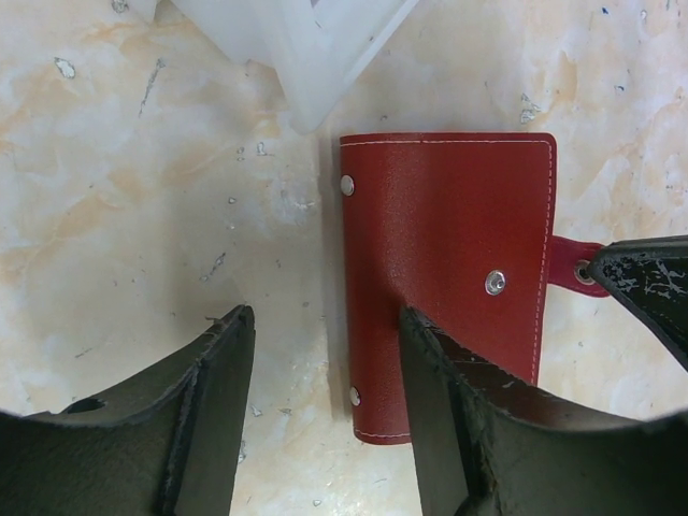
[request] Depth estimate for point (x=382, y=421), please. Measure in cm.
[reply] About 16.0 cm.
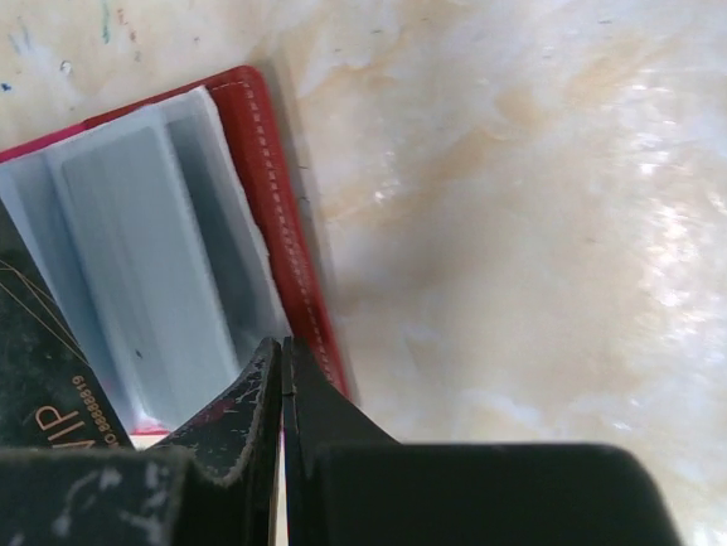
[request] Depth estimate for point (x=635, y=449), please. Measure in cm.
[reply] About 14.6 cm.
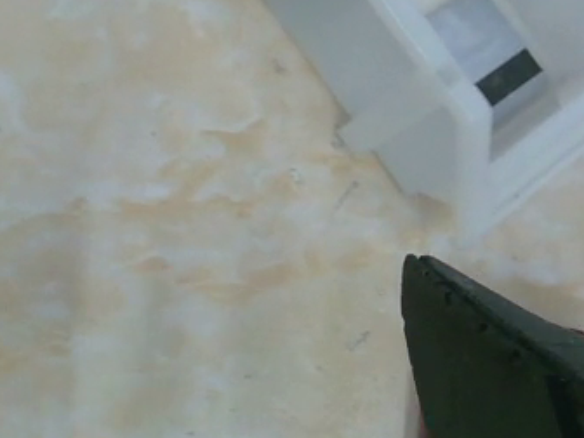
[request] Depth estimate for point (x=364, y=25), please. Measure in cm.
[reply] About 26.6 cm.
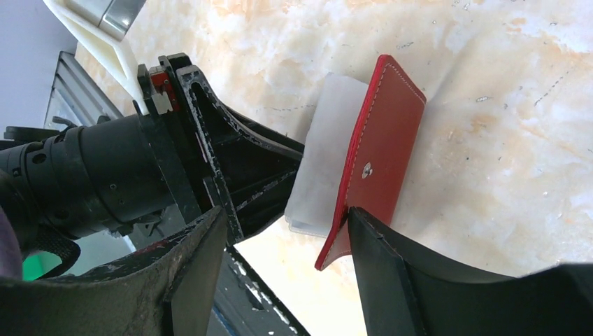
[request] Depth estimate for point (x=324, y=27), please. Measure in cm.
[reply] About 24.2 cm.
